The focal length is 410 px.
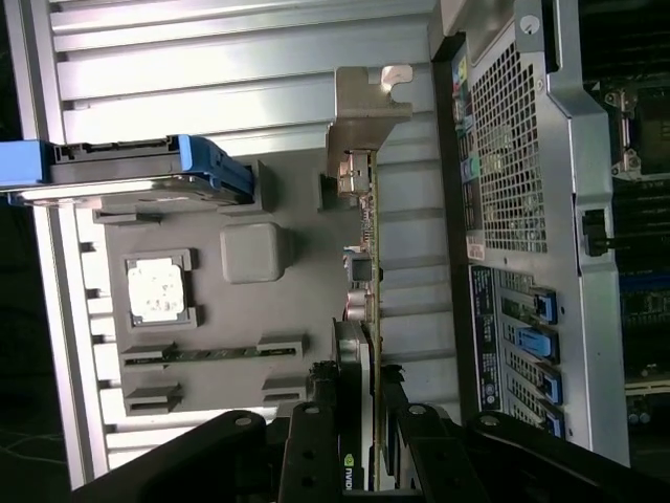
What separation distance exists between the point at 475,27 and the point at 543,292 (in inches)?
7.14

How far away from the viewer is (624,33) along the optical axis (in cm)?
31.1

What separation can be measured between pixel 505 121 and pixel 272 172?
18.3 centimetres

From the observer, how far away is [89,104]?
346 mm

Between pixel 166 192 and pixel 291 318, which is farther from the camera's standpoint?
pixel 291 318

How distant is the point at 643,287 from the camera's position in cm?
32.4

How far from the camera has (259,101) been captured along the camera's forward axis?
0.34 m

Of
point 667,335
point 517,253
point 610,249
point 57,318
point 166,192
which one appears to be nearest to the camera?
point 610,249

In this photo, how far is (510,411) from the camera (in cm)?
31.7

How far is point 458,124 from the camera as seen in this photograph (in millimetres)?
314

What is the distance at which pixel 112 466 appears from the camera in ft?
1.19

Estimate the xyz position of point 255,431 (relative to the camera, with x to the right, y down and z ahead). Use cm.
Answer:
(-1.8, 4.1, 9.6)

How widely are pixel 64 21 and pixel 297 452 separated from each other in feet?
1.35

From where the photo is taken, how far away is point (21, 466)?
1.26 meters

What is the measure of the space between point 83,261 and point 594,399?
37.6 cm

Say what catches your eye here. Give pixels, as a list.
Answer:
- thin black gpu card [369, 252]

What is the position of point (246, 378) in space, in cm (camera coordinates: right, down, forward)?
(-7.4, 10.3, 34.6)

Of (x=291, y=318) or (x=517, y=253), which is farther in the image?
(x=291, y=318)
